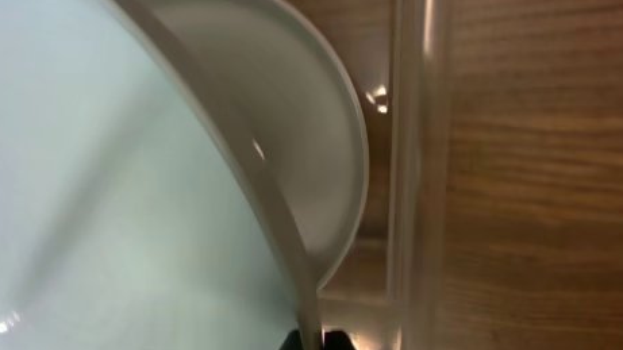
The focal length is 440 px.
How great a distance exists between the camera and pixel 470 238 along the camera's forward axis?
0.771 ft

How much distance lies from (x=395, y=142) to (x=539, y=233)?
0.292ft

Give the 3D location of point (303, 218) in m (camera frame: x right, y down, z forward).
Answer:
(-0.005, 0.025, 0.249)

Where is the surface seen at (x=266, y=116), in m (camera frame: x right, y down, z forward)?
(-0.025, -0.032, 0.245)

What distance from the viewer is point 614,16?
205 millimetres

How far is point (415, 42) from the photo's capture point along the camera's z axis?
228mm

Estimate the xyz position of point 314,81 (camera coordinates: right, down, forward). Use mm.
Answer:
(1, -50, 239)

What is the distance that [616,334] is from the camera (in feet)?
0.737

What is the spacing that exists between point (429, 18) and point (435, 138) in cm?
6.1

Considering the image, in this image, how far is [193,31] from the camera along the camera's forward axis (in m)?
0.241

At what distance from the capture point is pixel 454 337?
245 mm

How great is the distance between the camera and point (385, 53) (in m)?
0.231

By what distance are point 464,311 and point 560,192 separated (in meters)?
0.082

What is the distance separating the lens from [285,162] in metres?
0.246

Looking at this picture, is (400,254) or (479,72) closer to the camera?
(479,72)

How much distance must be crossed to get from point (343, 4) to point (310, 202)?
107mm

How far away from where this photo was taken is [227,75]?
0.244 metres

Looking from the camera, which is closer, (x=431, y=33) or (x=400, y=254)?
(x=431, y=33)

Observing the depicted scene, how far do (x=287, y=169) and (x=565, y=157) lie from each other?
0.144 m

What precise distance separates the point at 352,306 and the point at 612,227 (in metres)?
0.143
